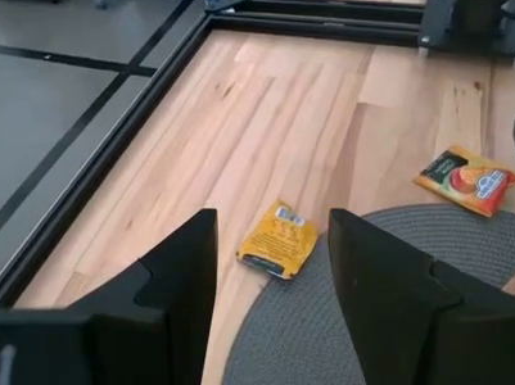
Query: narrower than 5 cm, the packet seen at (462, 175)?
A) Yes
B) No
Result: B
Query: Find the depth of the packet seen at (462, 175).
A) 39.9 cm
B) 71.8 cm
C) 22.2 cm
Result: A
